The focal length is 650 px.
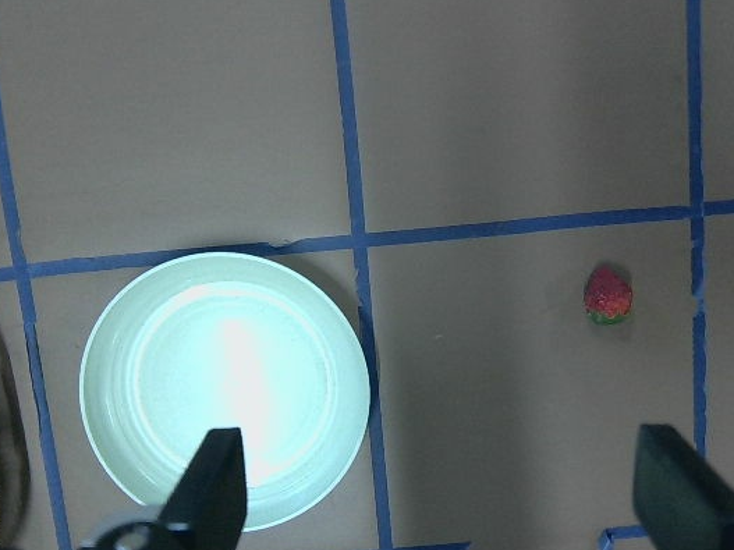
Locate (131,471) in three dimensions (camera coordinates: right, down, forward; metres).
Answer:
(-0.166, 0.139, 0.463)

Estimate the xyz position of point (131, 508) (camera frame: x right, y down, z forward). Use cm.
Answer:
(-17.4, 17.3, 48.5)

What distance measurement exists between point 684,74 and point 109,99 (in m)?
0.393

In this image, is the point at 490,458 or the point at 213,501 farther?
the point at 490,458

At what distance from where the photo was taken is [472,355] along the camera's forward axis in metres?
0.466

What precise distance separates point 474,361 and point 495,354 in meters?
0.016

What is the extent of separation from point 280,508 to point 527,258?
25.0 cm

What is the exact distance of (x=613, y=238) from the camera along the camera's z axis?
1.493 ft

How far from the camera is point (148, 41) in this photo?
44.6 cm

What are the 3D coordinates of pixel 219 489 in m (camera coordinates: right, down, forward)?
(-0.028, 0.041, 0.124)

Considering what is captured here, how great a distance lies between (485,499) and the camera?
0.478 m

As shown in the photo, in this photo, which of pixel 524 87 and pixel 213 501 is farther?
pixel 524 87

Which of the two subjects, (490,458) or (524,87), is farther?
(490,458)

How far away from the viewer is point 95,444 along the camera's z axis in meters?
0.452

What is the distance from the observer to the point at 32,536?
488mm

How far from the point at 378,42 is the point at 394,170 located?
86mm

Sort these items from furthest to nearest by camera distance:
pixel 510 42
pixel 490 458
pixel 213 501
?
pixel 490 458, pixel 510 42, pixel 213 501

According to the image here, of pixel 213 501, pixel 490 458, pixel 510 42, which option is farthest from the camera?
pixel 490 458

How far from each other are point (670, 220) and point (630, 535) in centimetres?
23.7

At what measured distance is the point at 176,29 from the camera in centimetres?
44.5

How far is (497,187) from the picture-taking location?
452 millimetres

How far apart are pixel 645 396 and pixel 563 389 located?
0.061 m

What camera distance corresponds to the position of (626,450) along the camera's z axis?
47.3cm
